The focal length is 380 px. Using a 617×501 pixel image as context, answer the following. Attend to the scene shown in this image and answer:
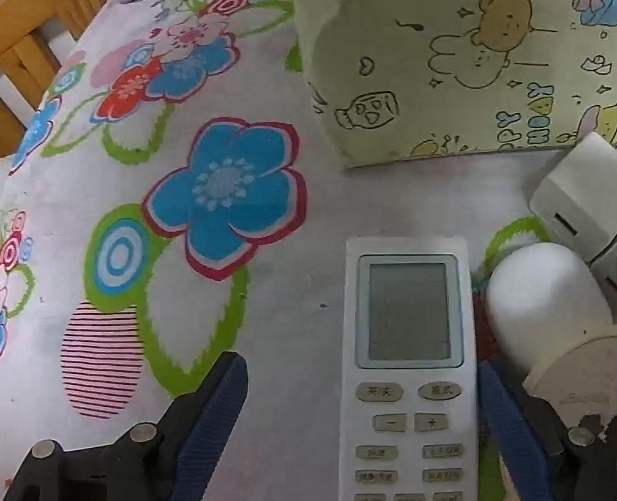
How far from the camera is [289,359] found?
139 millimetres

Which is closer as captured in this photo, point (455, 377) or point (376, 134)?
point (455, 377)

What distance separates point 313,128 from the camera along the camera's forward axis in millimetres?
188

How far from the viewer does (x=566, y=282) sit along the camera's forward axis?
11.2cm

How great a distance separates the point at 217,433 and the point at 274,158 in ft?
0.436

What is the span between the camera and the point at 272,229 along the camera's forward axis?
0.166 m

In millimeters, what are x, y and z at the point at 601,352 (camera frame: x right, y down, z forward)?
(91, 32, 89)

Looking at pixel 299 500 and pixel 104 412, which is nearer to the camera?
pixel 299 500

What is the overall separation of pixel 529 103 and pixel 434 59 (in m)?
0.050

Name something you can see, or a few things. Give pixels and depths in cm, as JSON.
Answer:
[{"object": "remote control", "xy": [408, 412], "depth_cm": 10.6}]

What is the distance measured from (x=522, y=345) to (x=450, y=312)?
1.10 inches

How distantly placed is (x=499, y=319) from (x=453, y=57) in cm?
9.1

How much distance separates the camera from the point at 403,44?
104 millimetres

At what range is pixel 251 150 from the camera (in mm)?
189

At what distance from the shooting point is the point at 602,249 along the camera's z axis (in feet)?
0.381

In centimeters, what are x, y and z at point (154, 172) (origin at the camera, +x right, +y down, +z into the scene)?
(-8.8, -4.3, 19.7)

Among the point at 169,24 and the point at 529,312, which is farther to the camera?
the point at 169,24

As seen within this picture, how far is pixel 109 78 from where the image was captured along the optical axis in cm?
26.5
